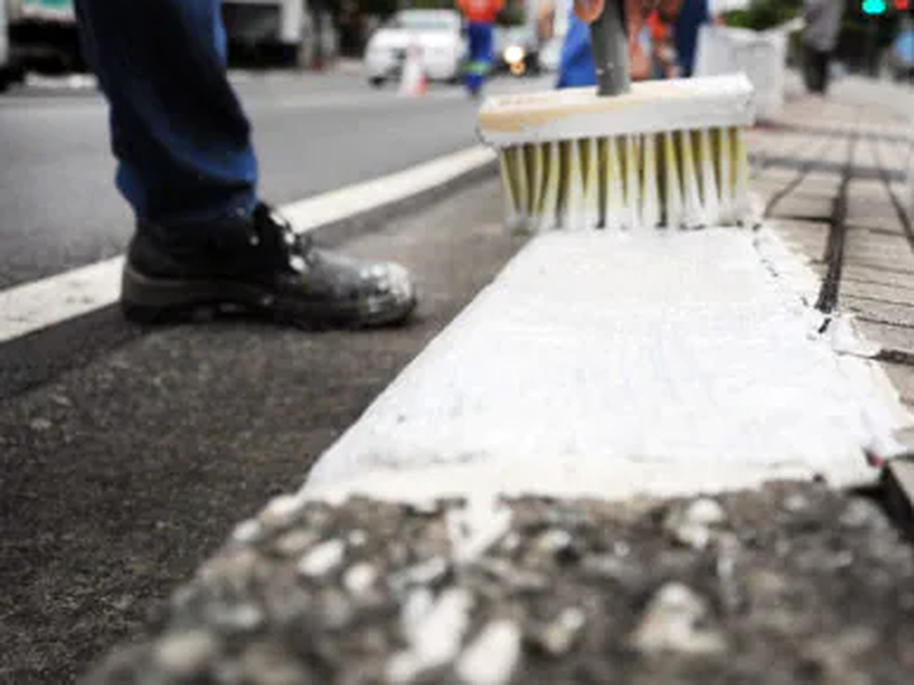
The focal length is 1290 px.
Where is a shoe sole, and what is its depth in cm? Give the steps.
Location: (249, 303)
Edges: (121, 296), (409, 315)
Apparent size = sqrt((409 - 121)^2 + (315 - 296)^2) = 289 px
Real size ≈ 27.0 cm
Distance from the camera = focal length * real size / apparent size = 1290 * 27.0 / 289 = 120.5 cm
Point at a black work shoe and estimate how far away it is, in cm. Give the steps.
Location: (258, 277)
Edges: (126, 265), (414, 294)
Apparent size = sqrt((414 - 126)^2 + (294 - 265)^2) = 289 px
Real size ≈ 27.0 cm
Distance from the camera = focal length * real size / apparent size = 1290 * 27.0 / 289 = 120.5 cm
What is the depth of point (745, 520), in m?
0.648
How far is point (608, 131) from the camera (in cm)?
120.5
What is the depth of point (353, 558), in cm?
61.9
